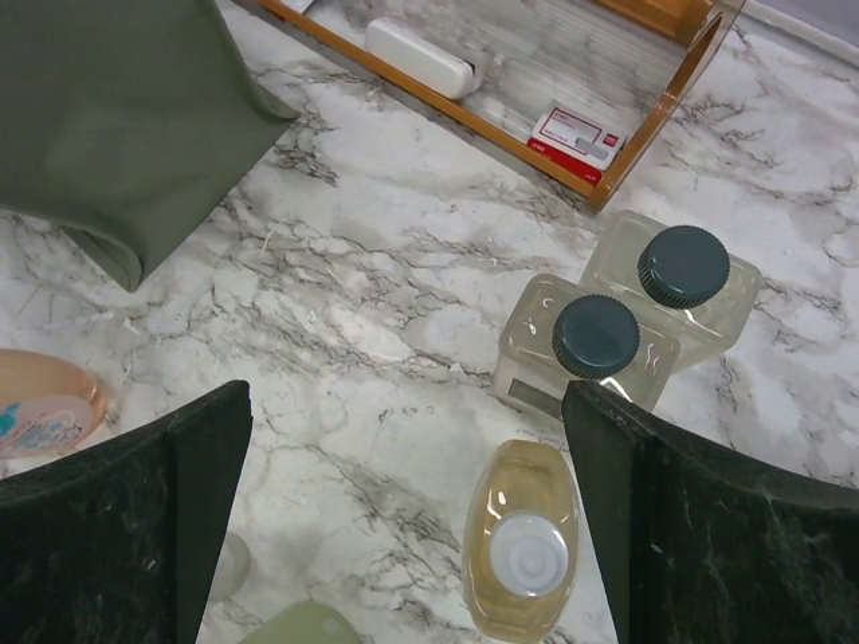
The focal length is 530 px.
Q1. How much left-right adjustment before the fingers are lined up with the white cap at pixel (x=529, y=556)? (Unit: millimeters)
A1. Right by 43 mm.

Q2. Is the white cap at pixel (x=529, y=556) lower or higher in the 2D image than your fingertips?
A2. Lower.

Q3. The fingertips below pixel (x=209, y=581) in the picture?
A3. No.

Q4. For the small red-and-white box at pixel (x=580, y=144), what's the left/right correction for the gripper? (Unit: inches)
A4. Right by 5.1 in.

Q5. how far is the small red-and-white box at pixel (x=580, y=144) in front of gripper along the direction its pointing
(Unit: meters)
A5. 0.294 m.

